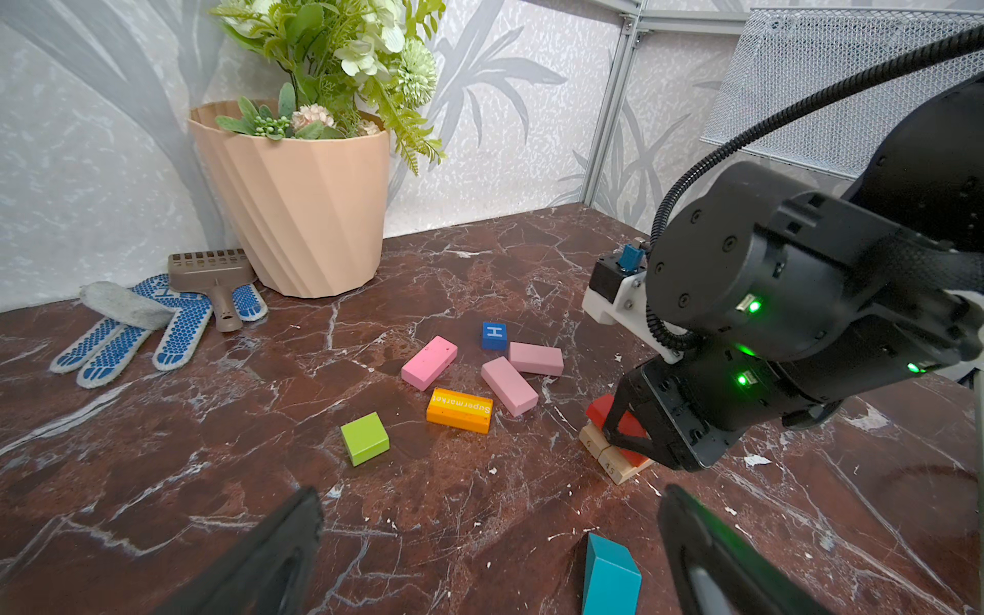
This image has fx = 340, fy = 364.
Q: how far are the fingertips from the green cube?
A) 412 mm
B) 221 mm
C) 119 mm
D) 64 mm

B

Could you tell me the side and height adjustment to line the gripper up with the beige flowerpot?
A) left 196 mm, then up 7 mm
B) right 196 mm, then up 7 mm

A

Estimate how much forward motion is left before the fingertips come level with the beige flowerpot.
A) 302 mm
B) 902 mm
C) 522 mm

A

